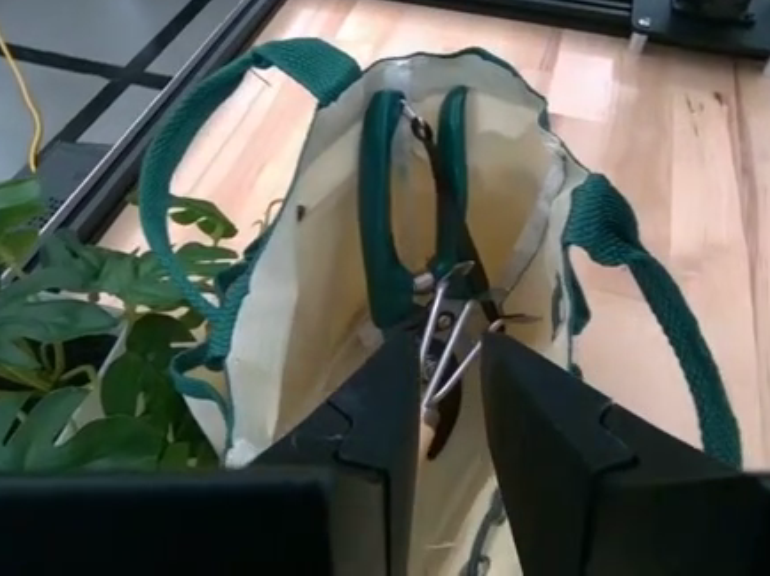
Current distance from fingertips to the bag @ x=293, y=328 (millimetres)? 71 millimetres.
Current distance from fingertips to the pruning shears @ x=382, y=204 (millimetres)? 111 millimetres.
